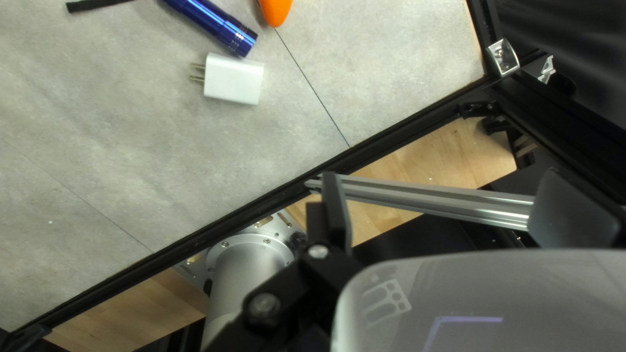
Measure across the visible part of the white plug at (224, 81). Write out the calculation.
Real size: about 3.9 cm
Edge pixels: (222, 99), (229, 57)
Size in pixels = sqrt((229 - 222)^2 + (99 - 57)^2) = 43 px
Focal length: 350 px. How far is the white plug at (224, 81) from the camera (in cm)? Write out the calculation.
Depth = focal length * real size / size in pixels = 350 * 3.9 / 43 = 31.7 cm
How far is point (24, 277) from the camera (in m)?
0.48
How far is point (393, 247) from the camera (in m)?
0.56
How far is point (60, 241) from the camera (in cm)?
45.3
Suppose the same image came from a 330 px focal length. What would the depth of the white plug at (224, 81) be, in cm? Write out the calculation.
Depth = focal length * real size / size in pixels = 330 * 3.9 / 43 = 29.9 cm
